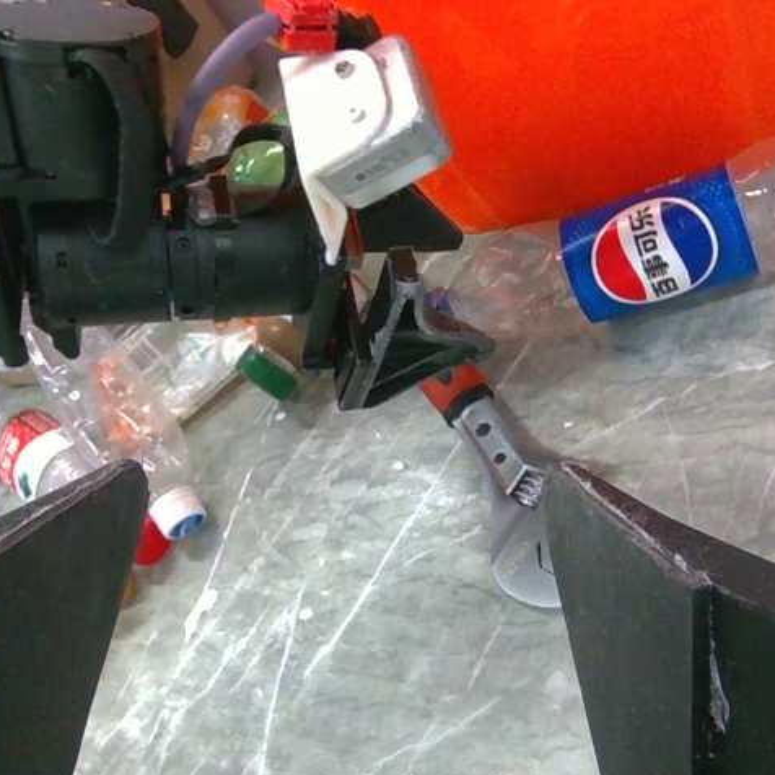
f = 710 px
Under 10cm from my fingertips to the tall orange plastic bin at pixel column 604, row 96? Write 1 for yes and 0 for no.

0

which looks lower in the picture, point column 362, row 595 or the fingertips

point column 362, row 595

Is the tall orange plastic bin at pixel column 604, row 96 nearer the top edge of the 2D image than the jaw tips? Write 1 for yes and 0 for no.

1

